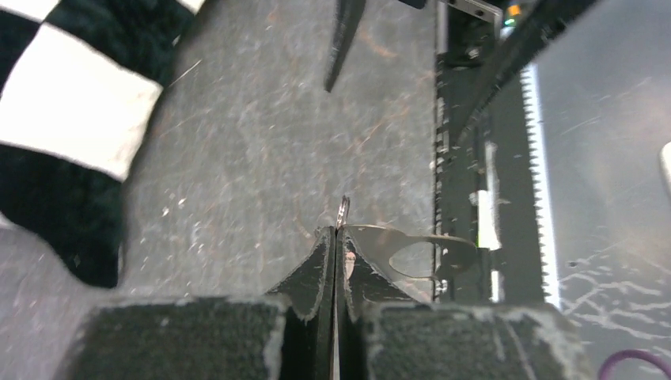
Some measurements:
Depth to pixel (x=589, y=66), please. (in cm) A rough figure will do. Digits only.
45
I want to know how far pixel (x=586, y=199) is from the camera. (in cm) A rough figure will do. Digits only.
39
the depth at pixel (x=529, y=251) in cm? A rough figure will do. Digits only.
38
